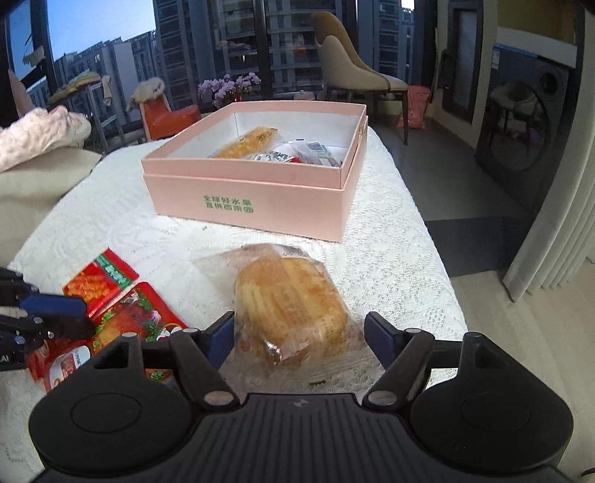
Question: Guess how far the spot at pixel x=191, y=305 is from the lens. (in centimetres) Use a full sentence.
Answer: Relative to the camera, the spot at pixel x=191, y=305 sits at a depth of 18.6 centimetres.

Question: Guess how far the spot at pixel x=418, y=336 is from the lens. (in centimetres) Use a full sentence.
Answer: In camera coordinates, the spot at pixel x=418, y=336 has a depth of 8.7 centimetres.

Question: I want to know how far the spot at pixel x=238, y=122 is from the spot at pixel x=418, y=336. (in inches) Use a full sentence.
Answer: The actual distance between the spot at pixel x=238, y=122 and the spot at pixel x=418, y=336 is close to 14.8 inches.

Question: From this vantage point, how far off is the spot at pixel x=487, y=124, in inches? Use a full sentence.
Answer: From the viewpoint of this photo, the spot at pixel x=487, y=124 is 49.3 inches away.

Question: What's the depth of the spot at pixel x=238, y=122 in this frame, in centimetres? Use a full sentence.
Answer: The distance from the camera to the spot at pixel x=238, y=122 is 36.4 centimetres.

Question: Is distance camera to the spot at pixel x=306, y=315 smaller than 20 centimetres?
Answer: Yes.

